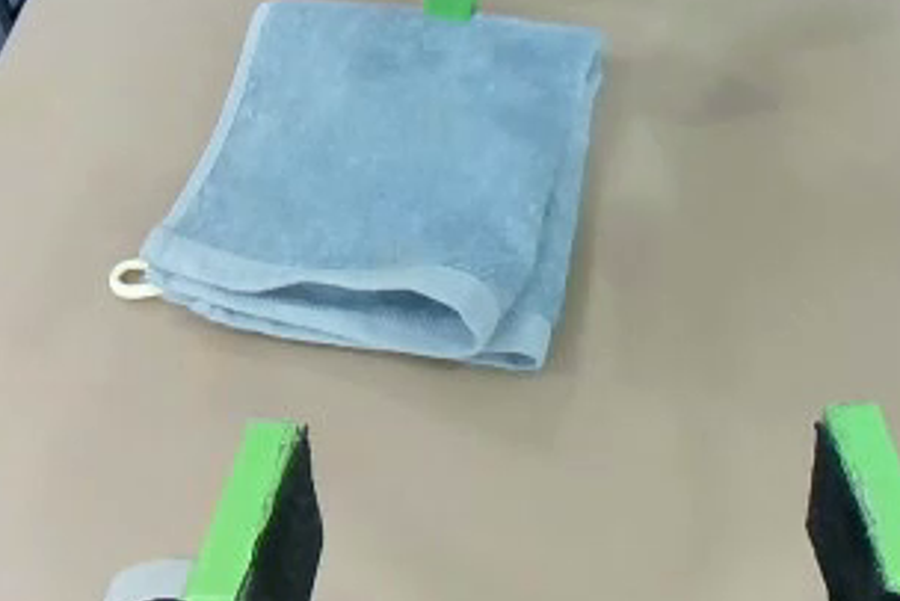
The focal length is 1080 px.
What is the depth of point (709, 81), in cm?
52.9
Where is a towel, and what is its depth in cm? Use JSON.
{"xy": [374, 179], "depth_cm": 49.7}
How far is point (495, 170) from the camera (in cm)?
50.0
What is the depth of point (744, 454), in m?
0.42
